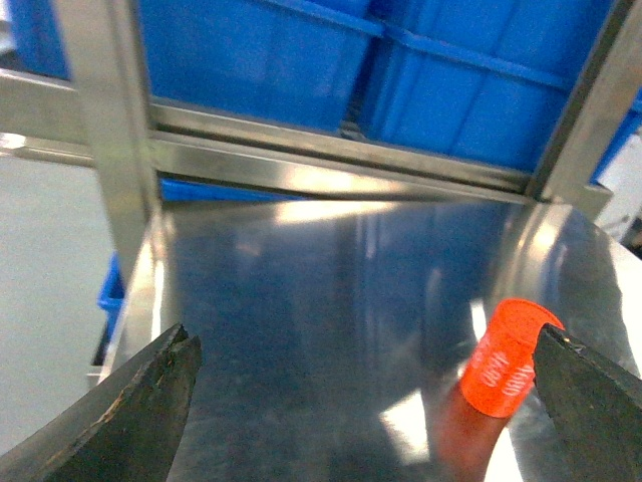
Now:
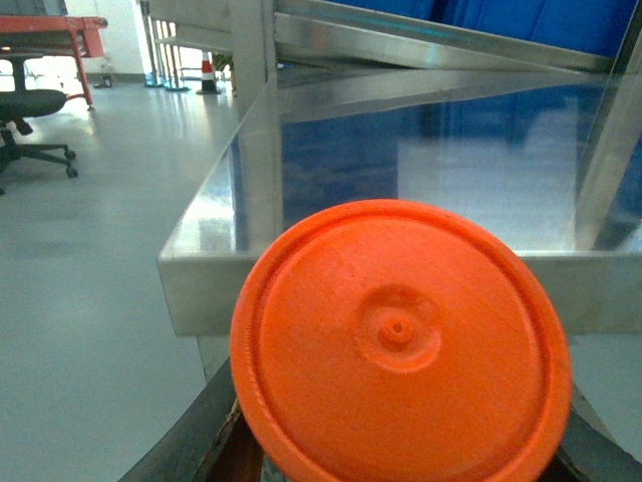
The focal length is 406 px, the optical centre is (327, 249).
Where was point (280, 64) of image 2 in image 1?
[163, 184]
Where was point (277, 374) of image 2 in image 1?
moved
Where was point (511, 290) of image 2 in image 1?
moved
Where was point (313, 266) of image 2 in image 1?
moved
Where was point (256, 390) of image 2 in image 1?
moved
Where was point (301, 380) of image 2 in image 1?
moved
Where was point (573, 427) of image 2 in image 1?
on the gripper
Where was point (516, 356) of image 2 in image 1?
moved
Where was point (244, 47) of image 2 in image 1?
[111, 180]
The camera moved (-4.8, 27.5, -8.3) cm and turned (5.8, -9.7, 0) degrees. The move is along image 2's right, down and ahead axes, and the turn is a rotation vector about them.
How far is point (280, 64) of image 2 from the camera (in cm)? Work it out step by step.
Same point in image 1: (163, 184)
Lens distortion: small
Corrected for the turn = (163, 184) rotated by (-5.8, 9.7, 0) degrees = (240, 228)
Disparity in y = 228 − 64 = 164 px
Pixels from centre = 228 − 249 = -21 px
Depth = (focal length × move down − pixels from centre × move ahead) / disparity = (406 × 27.5 − (-21) × (-8.3)) / 164 = (11165 − 174.3) / 164 = 10990.7 / 164 = 67.0 cm
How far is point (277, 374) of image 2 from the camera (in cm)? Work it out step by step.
Same point in image 1: it moved, so can't triangulate
Estimated depth ≈ 6.3 cm
